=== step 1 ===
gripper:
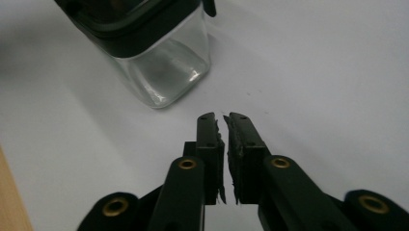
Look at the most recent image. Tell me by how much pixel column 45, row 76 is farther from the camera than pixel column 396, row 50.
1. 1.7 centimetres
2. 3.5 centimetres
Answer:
2.
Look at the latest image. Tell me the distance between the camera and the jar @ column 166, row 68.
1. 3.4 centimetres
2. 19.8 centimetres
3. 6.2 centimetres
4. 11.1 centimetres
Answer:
2.
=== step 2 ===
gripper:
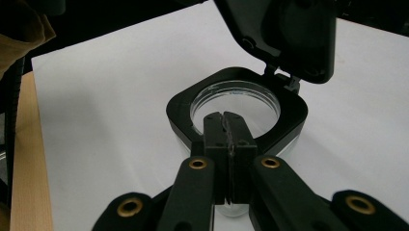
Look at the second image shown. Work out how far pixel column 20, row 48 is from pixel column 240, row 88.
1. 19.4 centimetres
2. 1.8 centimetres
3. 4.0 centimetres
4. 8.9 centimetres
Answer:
1.
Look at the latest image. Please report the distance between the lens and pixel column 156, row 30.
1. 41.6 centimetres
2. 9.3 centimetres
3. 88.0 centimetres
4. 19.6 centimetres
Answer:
1.
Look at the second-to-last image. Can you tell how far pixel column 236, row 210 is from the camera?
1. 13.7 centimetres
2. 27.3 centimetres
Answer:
1.
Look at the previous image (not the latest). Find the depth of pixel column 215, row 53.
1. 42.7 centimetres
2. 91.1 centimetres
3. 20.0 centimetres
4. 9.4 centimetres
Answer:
3.
